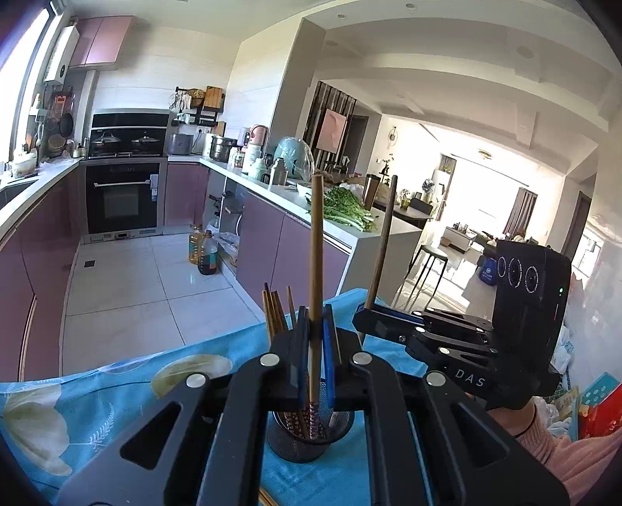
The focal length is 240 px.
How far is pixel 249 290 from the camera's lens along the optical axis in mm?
1443

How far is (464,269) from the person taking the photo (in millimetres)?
3621

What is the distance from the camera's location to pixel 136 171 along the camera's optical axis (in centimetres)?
158.7

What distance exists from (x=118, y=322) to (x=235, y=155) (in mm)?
1464

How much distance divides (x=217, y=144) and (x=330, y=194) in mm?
1404

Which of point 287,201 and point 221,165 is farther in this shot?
point 221,165

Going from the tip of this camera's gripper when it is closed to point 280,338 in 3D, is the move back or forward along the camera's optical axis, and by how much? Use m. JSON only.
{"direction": "back", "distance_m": 0.038}

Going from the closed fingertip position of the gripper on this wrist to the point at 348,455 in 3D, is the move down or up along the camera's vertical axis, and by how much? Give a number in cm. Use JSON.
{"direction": "down", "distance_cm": 23.2}

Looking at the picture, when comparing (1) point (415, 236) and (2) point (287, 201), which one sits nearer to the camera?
(2) point (287, 201)

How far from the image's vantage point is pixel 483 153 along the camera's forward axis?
151.85 inches

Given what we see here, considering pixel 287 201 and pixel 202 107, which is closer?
pixel 287 201

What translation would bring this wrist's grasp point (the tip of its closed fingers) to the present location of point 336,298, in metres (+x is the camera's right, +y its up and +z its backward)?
(0.055, -0.077, -0.432)

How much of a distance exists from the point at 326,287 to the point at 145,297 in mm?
1236

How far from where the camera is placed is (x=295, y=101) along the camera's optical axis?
5.319 ft

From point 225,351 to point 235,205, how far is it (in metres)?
1.408

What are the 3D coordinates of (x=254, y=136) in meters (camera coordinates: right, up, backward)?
(-0.436, 0.860, -1.599)

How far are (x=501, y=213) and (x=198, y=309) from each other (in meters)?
5.606

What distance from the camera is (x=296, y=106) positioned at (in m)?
1.655

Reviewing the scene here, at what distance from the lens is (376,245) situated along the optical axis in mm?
867

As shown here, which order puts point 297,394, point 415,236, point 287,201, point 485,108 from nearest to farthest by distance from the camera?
point 297,394, point 287,201, point 415,236, point 485,108

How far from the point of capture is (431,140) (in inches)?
190.66

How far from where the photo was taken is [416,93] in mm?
2842

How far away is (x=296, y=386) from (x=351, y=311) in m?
0.474

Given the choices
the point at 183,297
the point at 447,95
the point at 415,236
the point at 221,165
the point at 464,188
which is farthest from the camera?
the point at 464,188

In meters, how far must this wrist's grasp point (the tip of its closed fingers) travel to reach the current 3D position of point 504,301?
0.152

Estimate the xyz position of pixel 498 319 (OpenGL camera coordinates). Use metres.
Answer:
(0.152, -0.056, -0.147)

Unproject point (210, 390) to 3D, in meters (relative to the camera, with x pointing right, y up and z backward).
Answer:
(-0.033, -0.045, -0.062)
